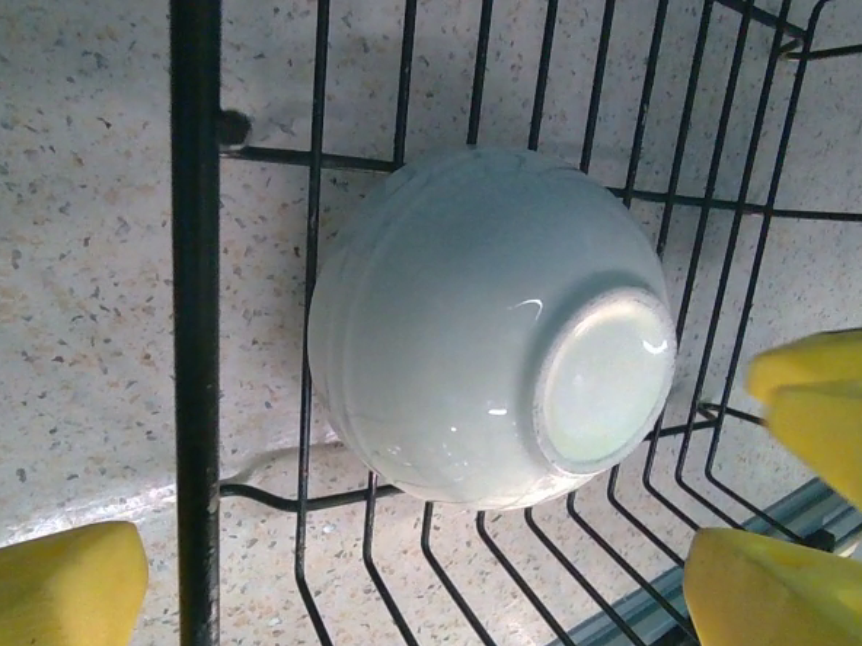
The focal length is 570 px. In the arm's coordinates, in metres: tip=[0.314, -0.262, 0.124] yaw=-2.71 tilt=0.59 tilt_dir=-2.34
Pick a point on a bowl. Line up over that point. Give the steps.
Bowl: pixel (478, 328)
Going straight down, the gripper lands at: (235, 376)
Error right in the picture: about 0.035 m
Error up in the picture: about 0.028 m
Picture right, in the arm's axes = (cos(yaw), sin(yaw)) = (cos(-2.71), sin(-2.71)) = (-0.908, -0.418)
Picture up, in the arm's axes = (-sin(yaw), cos(yaw)) = (0.418, -0.908)
Move = error right * picture right + error up * picture up = 0.035 * (-0.908, -0.418) + 0.028 * (0.418, -0.908) = (-0.020, -0.040) m
Target = tip + move = (0.314, -0.262) + (-0.020, -0.040) = (0.294, -0.302) m
Distance to move = sqrt((-0.020)^2 + (-0.040)^2) = 0.045 m
Lined up to begin with (within 0.02 m)? 0.045 >= 0.02, so no
